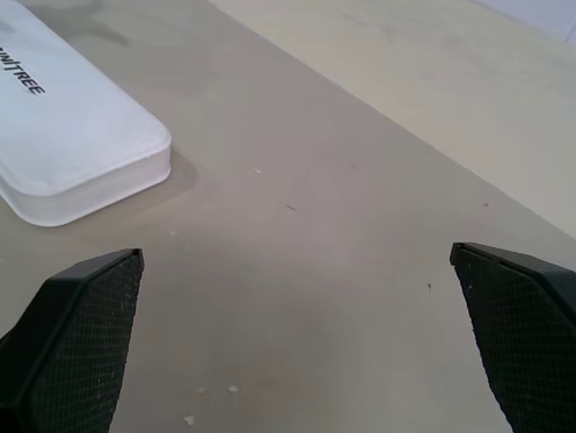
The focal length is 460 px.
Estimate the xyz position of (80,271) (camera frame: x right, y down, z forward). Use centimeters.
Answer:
(-3.6, 1.0, 7.8)

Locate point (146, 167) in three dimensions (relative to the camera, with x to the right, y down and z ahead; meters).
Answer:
(-0.072, -0.025, 0.230)

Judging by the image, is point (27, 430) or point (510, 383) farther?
point (510, 383)

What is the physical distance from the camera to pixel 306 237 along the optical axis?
241 millimetres

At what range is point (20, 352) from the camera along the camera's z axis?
0.190ft

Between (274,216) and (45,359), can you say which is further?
(274,216)

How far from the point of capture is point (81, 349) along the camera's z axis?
0.218 ft

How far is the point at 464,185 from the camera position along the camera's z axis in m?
0.32

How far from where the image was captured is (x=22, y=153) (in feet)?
0.67

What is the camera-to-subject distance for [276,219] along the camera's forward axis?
250mm

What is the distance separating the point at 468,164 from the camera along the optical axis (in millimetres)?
340

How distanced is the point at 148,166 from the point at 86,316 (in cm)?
17.1

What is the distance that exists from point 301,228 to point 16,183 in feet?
0.46

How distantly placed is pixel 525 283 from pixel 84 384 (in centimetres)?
7.3

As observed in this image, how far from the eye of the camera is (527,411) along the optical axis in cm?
7.6

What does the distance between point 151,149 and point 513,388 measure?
193 mm

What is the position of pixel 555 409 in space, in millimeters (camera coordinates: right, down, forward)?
(40, 29, 69)

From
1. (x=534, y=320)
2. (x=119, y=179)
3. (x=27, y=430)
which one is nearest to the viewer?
(x=27, y=430)

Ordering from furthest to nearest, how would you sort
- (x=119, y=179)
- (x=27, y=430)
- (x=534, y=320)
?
(x=119, y=179) → (x=534, y=320) → (x=27, y=430)

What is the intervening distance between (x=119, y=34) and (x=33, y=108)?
0.16 meters

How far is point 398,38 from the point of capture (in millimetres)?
516

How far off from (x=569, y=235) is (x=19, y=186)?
317mm

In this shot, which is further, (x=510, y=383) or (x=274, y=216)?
(x=274, y=216)
